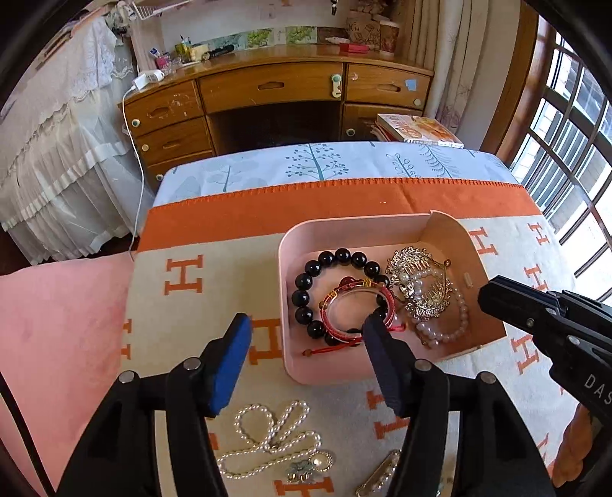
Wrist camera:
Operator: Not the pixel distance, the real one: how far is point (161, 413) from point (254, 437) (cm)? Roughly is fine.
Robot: 9 centimetres
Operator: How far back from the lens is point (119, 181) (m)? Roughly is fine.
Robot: 0.73 metres
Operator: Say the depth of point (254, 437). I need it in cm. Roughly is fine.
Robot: 14 centimetres
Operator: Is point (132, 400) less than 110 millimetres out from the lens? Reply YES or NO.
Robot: YES
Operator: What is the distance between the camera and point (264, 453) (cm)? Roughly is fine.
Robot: 14 centimetres
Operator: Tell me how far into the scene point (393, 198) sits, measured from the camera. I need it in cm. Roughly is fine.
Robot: 27 centimetres
